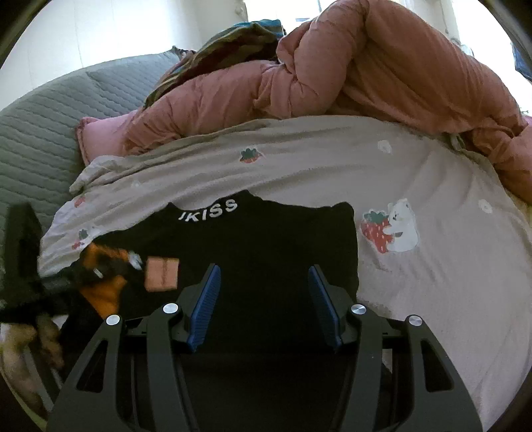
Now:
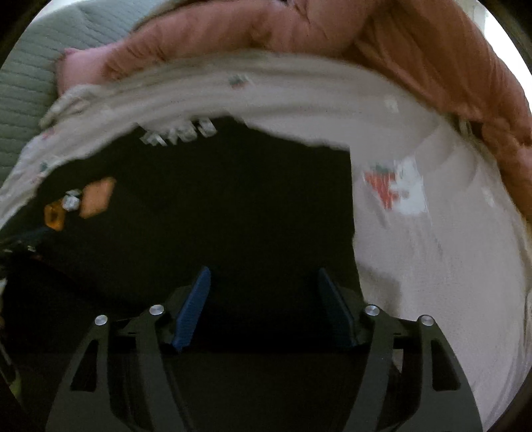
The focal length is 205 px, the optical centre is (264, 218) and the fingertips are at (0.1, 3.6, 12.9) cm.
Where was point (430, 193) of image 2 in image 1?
[423, 225]
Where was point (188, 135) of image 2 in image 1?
[214, 211]
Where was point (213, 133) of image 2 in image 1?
[235, 207]
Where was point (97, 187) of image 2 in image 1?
[156, 260]
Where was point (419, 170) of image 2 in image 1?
[411, 207]
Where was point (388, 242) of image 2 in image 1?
[384, 280]
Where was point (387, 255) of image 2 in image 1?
[383, 291]
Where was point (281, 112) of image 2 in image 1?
[290, 180]
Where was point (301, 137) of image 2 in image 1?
[308, 201]
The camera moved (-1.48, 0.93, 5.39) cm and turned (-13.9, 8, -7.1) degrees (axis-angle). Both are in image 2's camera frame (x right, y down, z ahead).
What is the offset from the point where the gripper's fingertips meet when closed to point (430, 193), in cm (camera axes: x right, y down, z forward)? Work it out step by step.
Same point in image 1: (423, 225)
Lens distortion: too large to triangulate
Estimated depth ~ 17.4 cm
Right of the camera ~ 18.9 cm
Down from the camera ~ -2.8 cm
From the fingertips = (right, down, depth) - fingertips = (18.9, -2.8, 17.4) - (0.1, 3.6, 12.9) = (18.8, -6.4, 4.5) cm
Between the fingers? no
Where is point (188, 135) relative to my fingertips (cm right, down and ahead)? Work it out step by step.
Same point in image 1: (214, 211)
Lens distortion: too large to triangulate
Estimated depth ~ 20.5 cm
Right of the camera ~ -8.5 cm
Down from the camera ~ -9.3 cm
From the fingertips = (right, down, depth) - fingertips = (-8.5, -9.3, 20.5) - (0.1, 3.6, 12.9) = (-8.6, -12.9, 7.6) cm
Between the fingers? no
